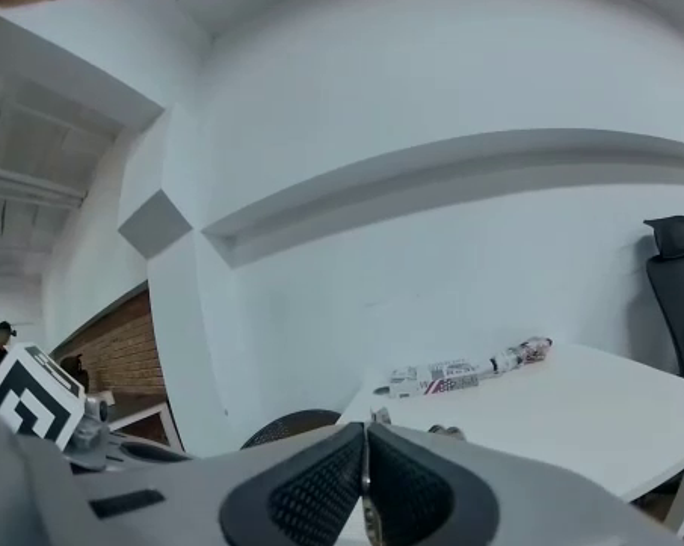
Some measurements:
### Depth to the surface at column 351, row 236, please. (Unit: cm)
85.5 cm.

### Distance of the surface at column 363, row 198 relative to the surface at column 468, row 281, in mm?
488 mm.

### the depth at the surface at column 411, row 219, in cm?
79.3 cm.

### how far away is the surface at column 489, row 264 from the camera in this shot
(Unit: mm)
688 mm.

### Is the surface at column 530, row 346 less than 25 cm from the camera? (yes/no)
No.

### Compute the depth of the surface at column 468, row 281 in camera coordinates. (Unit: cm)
70.3 cm.

